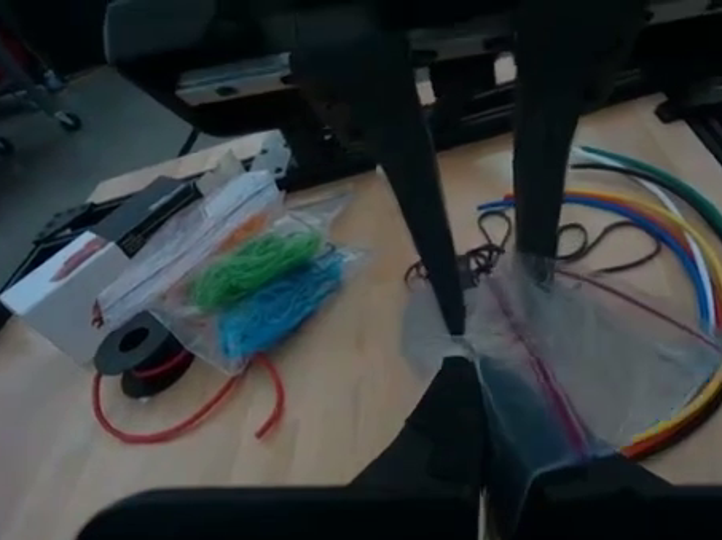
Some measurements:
Query: For the black spool, what's the left/right correction for the gripper?
Result: left 231 mm
Query: What's the approach distance from the fingertips to the black spool?
Result: 253 mm
